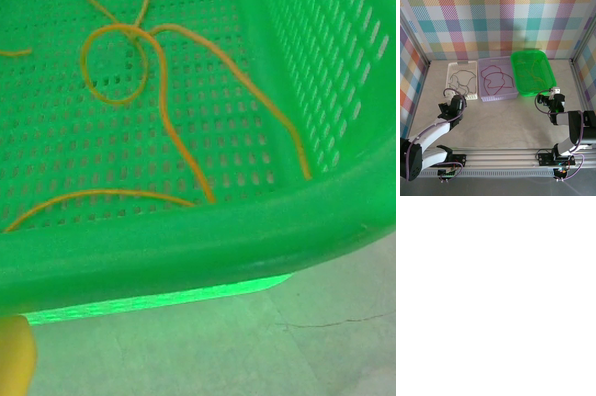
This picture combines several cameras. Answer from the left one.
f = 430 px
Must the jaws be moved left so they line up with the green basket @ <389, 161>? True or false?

false

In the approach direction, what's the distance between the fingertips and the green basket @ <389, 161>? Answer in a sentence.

The forward distance from the fingertips along the approach axis to the green basket @ <389, 161> is 0.7 centimetres.

